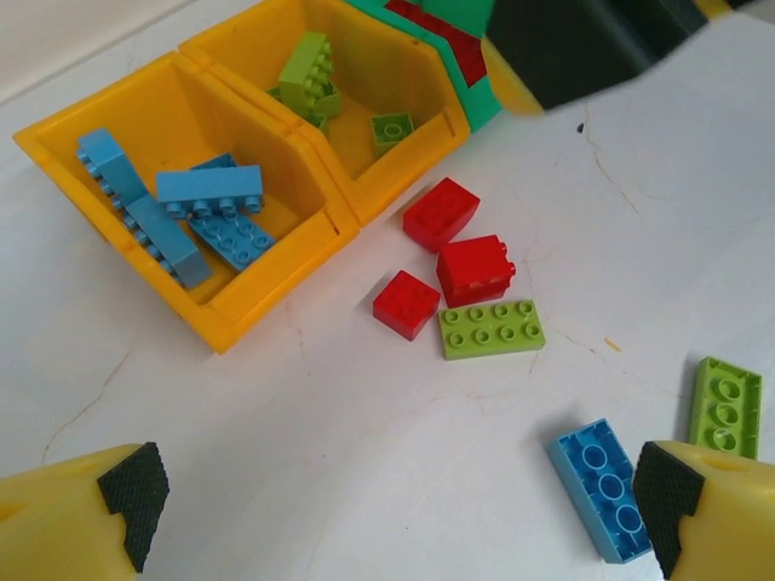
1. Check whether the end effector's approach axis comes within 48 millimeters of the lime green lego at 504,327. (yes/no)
no
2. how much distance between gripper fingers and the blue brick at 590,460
206 millimeters
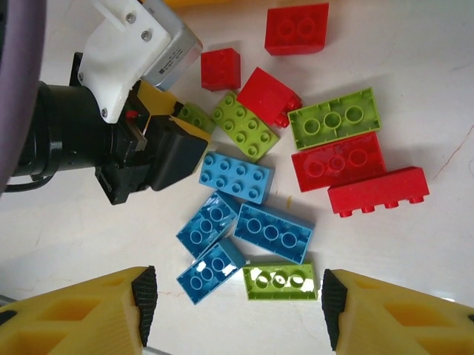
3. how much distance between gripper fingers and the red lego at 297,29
206 millimeters
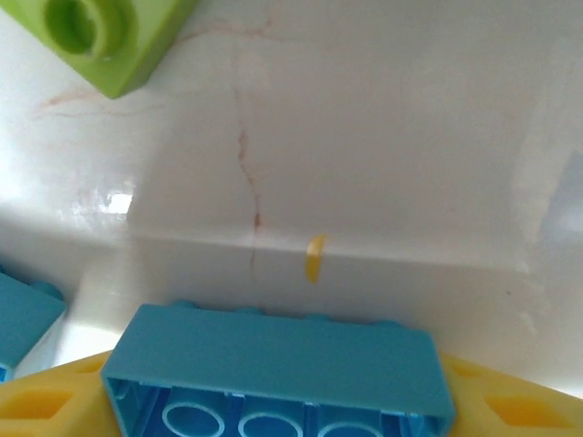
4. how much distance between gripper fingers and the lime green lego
77 millimeters
